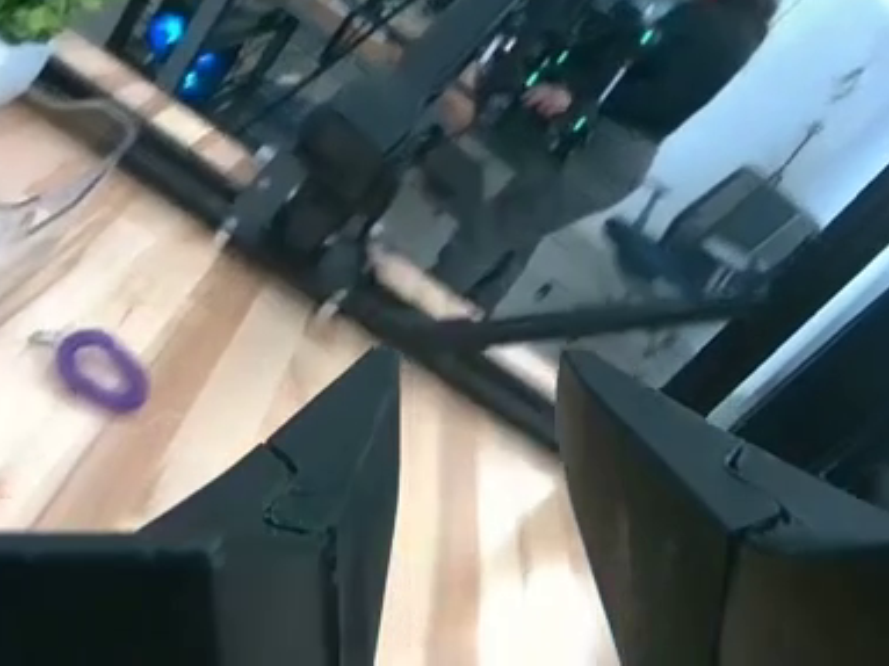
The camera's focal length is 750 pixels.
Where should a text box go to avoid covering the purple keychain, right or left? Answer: right
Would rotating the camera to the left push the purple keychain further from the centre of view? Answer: no
